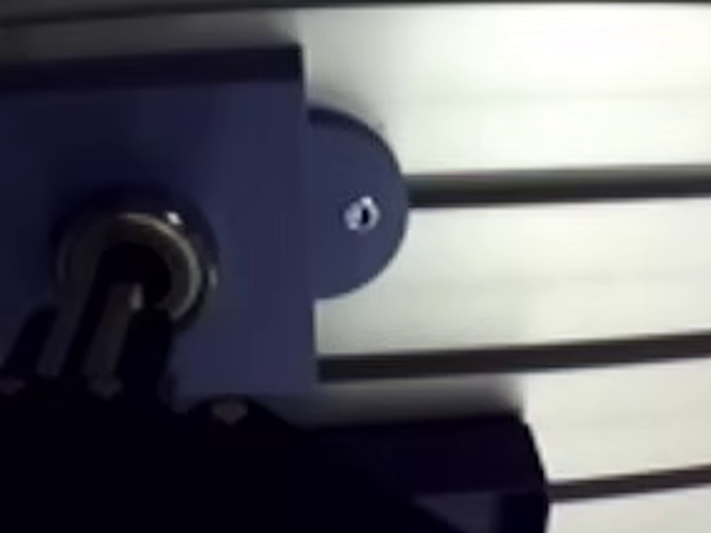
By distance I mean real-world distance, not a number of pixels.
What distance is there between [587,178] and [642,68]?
0.032 meters

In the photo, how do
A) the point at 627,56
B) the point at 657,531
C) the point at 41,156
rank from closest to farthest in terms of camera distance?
the point at 41,156, the point at 627,56, the point at 657,531

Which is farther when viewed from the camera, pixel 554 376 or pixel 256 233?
pixel 554 376

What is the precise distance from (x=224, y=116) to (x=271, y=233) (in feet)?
0.091

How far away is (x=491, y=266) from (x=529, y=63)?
53 millimetres

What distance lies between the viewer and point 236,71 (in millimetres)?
193

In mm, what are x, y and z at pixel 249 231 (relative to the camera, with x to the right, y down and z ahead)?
(-22, -7, 202)

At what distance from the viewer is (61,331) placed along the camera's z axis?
0.155 meters

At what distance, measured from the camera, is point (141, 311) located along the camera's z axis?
16.7 centimetres

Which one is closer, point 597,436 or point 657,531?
point 597,436

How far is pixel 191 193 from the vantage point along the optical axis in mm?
196

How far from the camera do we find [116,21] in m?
0.202

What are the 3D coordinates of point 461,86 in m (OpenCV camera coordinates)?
(0.024, -0.041, 0.214)

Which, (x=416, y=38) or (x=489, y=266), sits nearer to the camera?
(x=416, y=38)

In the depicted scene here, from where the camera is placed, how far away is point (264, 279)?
207 millimetres

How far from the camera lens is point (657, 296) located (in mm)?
246

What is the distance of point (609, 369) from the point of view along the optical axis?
0.257 m

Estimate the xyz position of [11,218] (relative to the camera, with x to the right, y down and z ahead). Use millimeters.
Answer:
(-73, -10, 196)

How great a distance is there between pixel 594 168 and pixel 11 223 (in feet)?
0.456

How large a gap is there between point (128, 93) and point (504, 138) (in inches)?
3.43

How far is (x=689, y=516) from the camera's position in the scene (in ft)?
0.946

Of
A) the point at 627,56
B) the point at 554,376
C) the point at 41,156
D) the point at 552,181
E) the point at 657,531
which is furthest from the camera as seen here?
the point at 657,531

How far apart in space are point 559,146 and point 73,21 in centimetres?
11.5
